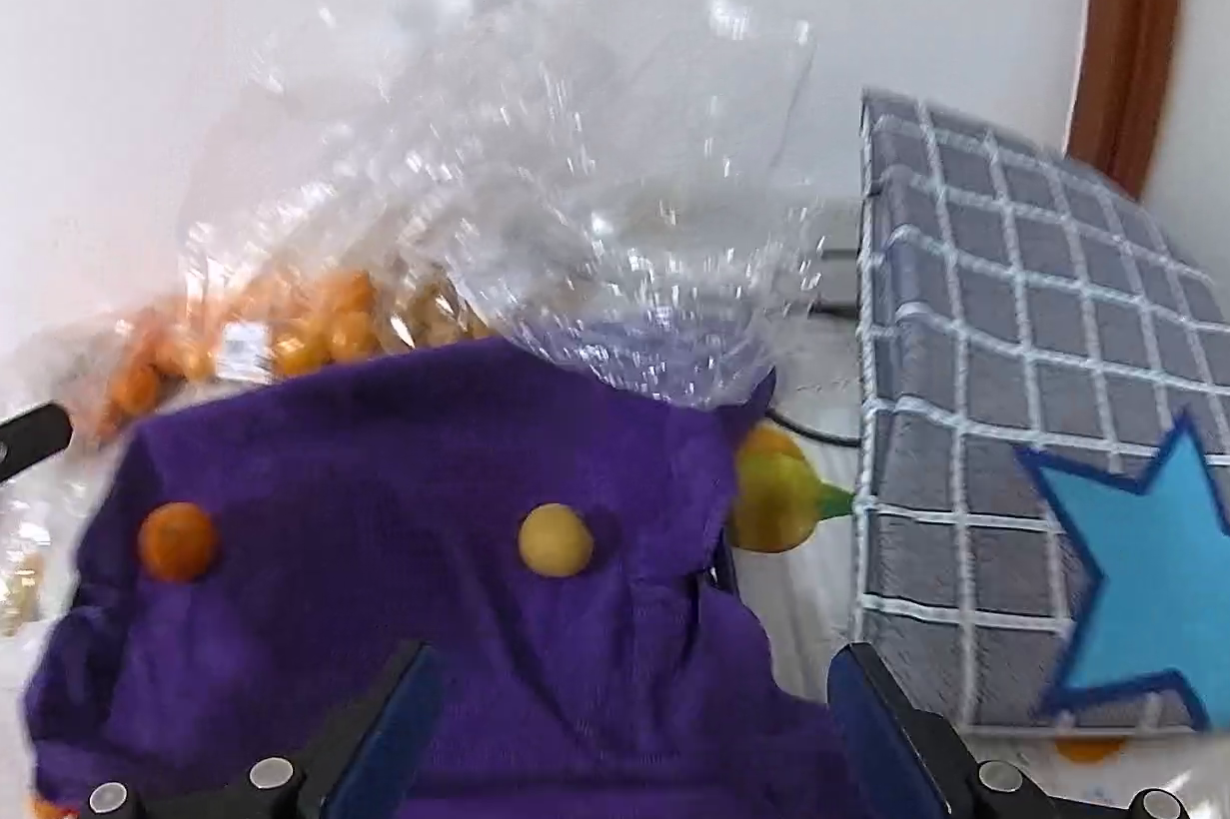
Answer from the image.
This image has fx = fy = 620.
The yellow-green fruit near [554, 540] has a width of 0.027 m.
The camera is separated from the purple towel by 0.197 m.
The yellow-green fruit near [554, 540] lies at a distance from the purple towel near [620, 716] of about 0.067 m.
